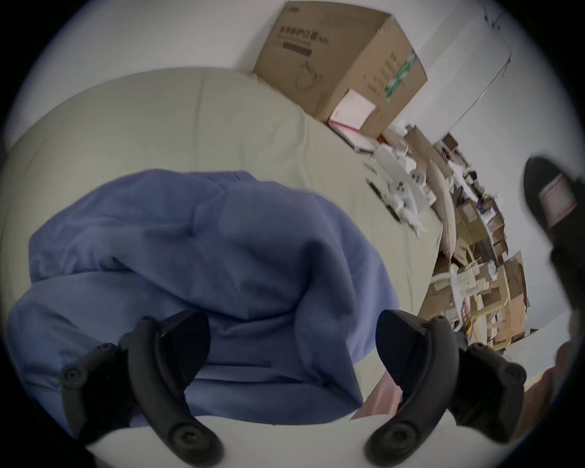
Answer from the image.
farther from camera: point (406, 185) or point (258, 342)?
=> point (406, 185)
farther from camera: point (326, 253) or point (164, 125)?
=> point (164, 125)
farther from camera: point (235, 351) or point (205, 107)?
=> point (205, 107)
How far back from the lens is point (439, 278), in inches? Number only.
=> 30.2
